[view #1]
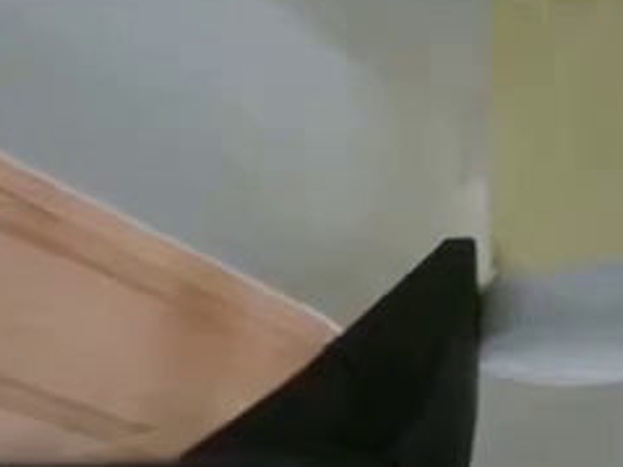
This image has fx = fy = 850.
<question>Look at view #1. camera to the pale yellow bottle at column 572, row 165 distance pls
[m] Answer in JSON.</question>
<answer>{"answer_m": 0.100}</answer>
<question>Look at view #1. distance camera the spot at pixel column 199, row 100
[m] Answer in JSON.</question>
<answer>{"answer_m": 0.166}</answer>
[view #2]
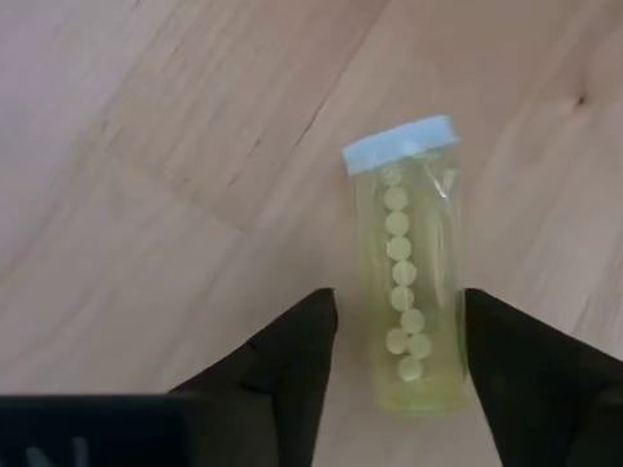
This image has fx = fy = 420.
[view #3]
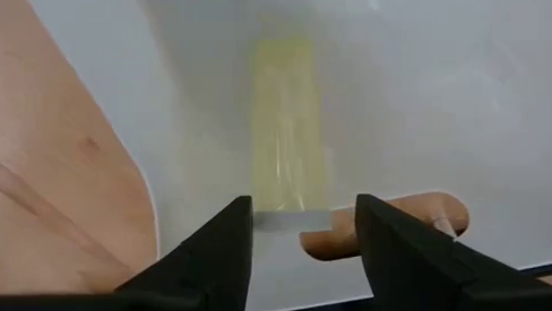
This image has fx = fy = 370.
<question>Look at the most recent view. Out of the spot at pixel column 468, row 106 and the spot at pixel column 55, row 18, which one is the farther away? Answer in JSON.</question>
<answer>{"answer": "spot at pixel column 468, row 106"}</answer>
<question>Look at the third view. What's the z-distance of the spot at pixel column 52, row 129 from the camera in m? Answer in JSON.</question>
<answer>{"answer_m": 0.157}</answer>
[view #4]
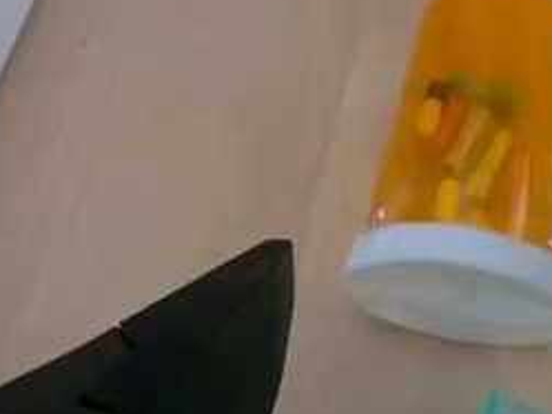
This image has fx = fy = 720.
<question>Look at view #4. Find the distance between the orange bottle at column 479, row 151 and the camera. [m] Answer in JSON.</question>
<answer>{"answer_m": 0.139}</answer>
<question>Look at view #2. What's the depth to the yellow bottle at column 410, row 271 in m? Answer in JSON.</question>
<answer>{"answer_m": 0.109}</answer>
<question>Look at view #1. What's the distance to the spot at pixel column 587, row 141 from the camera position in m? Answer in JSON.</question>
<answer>{"answer_m": 0.102}</answer>
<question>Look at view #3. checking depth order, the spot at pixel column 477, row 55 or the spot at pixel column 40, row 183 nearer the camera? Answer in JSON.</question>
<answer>{"answer": "spot at pixel column 477, row 55"}</answer>
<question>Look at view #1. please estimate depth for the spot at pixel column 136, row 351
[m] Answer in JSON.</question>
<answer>{"answer_m": 0.264}</answer>
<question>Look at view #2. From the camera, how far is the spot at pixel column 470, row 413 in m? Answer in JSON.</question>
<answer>{"answer_m": 0.110}</answer>
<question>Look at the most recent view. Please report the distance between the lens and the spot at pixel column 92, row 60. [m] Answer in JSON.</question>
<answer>{"answer_m": 0.199}</answer>
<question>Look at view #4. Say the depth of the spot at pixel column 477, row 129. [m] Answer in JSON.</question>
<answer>{"answer_m": 0.142}</answer>
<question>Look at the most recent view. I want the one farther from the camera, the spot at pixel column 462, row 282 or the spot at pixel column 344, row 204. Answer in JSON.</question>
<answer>{"answer": "spot at pixel column 344, row 204"}</answer>
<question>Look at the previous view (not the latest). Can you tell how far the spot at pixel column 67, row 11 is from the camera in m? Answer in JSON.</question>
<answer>{"answer_m": 0.122}</answer>
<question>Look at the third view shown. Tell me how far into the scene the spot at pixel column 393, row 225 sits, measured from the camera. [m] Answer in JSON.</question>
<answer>{"answer_m": 0.086}</answer>
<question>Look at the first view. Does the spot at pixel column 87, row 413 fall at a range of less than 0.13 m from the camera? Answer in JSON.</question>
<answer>{"answer": false}</answer>
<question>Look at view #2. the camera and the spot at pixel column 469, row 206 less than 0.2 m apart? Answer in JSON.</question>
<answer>{"answer": true}</answer>
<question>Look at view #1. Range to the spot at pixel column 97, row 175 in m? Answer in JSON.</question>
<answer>{"answer_m": 0.193}</answer>
